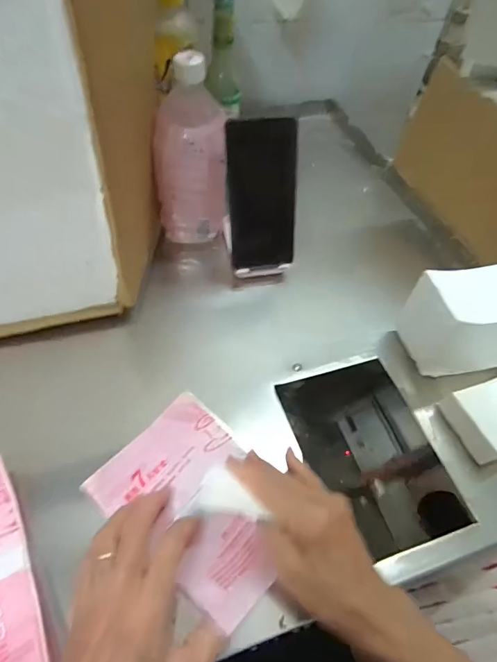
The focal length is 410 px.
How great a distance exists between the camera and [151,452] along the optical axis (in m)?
0.363

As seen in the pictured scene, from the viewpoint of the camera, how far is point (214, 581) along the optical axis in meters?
0.296

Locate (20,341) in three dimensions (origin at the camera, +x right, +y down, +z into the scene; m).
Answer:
(-0.253, 0.012, 0.454)

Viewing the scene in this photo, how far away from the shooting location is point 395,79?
0.738 metres

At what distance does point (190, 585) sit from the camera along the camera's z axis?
288 millimetres

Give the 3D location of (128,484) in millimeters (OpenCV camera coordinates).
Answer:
(-102, 130, 347)

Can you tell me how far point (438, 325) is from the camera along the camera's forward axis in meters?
0.383

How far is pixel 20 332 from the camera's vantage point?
1.466 ft

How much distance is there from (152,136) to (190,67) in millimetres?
77

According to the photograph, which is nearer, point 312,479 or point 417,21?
point 312,479

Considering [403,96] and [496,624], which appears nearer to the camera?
[496,624]

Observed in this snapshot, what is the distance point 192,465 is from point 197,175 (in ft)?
1.008

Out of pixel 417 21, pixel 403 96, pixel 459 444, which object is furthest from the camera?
pixel 403 96

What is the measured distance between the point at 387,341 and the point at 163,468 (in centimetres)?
27.5

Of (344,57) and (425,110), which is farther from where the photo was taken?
(344,57)

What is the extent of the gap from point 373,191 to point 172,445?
48.6 cm

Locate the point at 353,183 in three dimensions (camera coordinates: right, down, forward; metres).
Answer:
(0.163, -0.228, 0.634)

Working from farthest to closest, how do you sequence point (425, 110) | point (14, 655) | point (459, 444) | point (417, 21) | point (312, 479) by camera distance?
point (417, 21), point (425, 110), point (459, 444), point (312, 479), point (14, 655)

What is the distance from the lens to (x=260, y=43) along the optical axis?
0.659 meters

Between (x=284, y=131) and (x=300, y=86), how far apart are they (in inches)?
13.87

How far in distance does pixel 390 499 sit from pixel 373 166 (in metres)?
0.503

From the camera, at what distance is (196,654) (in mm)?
257

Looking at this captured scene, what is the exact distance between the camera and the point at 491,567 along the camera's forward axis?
14.76 inches
